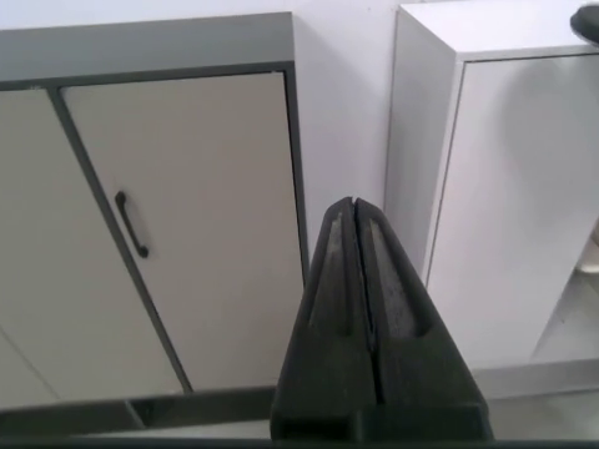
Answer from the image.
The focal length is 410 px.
### Check which of pixel (x=252, y=71) and the white cabinet seen at (x=522, y=187) is farther from the camera. Answer in a sentence.
Between the white cabinet seen at (x=522, y=187) and pixel (x=252, y=71), the one that lies farther from the camera is the white cabinet seen at (x=522, y=187).

### Check which of pixel (x=521, y=23) and pixel (x=15, y=280) is farther from the camera. Answer in a sentence.
Between pixel (x=15, y=280) and pixel (x=521, y=23), the one that lies farther from the camera is pixel (x=15, y=280).

### Check which of pixel (x=513, y=379) and pixel (x=434, y=74) is farther from the camera. Answer in a sentence.
Between pixel (x=434, y=74) and pixel (x=513, y=379), the one that lies farther from the camera is pixel (x=513, y=379).

### distance camera pixel (x=509, y=152)
Round it. Answer in a sentence.
Along the camera's viewing axis, pixel (x=509, y=152) is 22 in out.

### Let me check the distance from pixel (x=15, y=280) to the white cabinet seen at (x=522, y=187). Round it. Answer in a sentence.
The Euclidean distance from pixel (x=15, y=280) to the white cabinet seen at (x=522, y=187) measures 32 in.

### Is pixel (x=59, y=94) in excess of 10 in from the lens?
Yes

